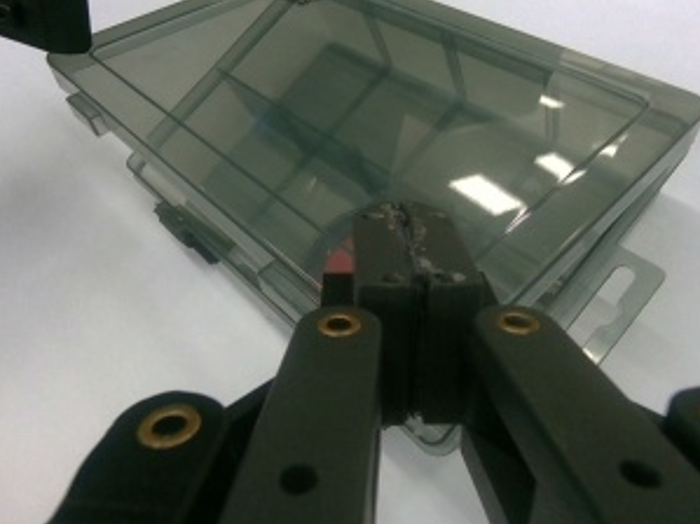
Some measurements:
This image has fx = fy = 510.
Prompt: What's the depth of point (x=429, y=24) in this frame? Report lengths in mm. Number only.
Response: 225

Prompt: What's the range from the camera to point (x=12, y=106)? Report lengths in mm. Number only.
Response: 384

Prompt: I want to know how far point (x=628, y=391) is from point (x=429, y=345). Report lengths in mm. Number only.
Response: 123

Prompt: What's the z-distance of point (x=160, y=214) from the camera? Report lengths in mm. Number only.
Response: 233

